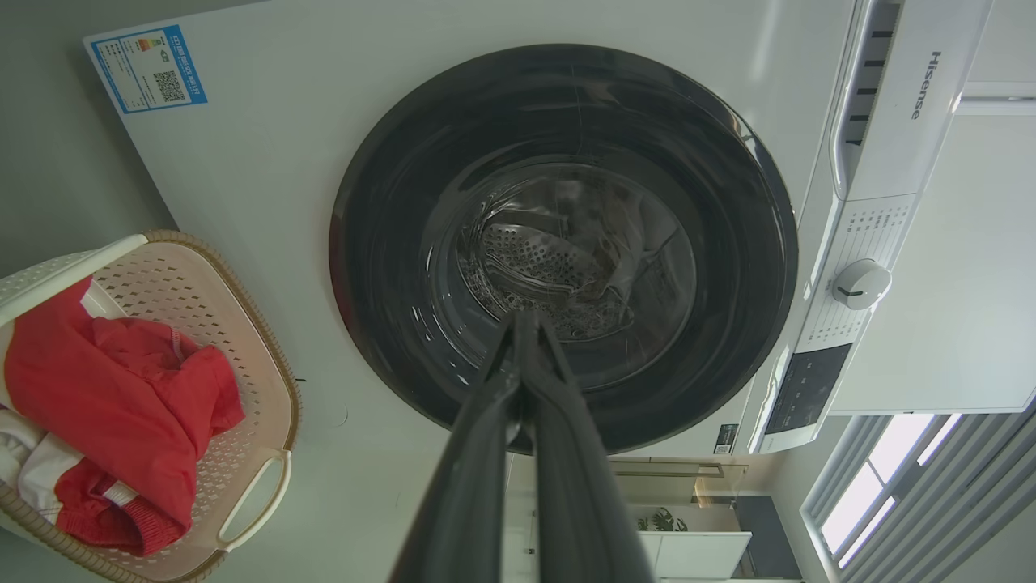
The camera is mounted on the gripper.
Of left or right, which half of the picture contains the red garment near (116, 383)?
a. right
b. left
b

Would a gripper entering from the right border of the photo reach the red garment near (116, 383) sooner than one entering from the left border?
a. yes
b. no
b

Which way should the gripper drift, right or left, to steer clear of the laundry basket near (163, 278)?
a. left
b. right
b

